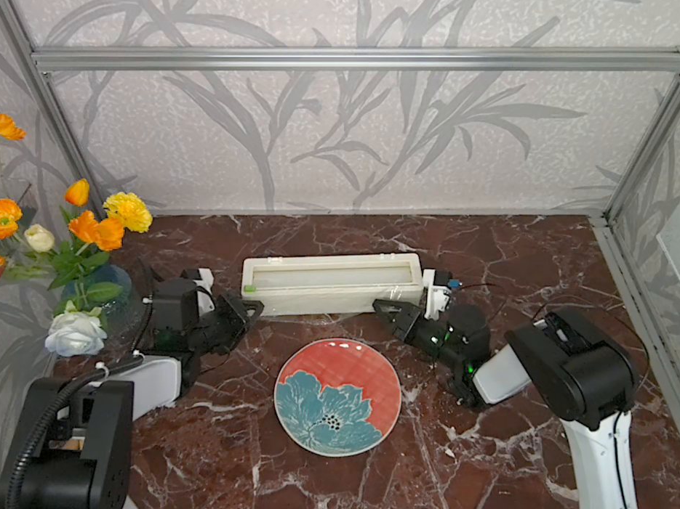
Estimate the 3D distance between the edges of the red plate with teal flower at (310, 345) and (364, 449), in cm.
20.8
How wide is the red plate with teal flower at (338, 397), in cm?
21.7
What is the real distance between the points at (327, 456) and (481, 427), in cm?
26.9
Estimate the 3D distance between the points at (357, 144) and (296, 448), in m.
0.62
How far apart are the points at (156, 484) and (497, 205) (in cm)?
92.4
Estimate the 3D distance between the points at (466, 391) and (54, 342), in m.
0.60
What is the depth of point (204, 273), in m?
0.90
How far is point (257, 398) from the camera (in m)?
0.94
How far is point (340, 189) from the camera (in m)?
1.22
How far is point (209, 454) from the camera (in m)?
0.88
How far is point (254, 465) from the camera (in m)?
0.87
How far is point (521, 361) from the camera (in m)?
0.65
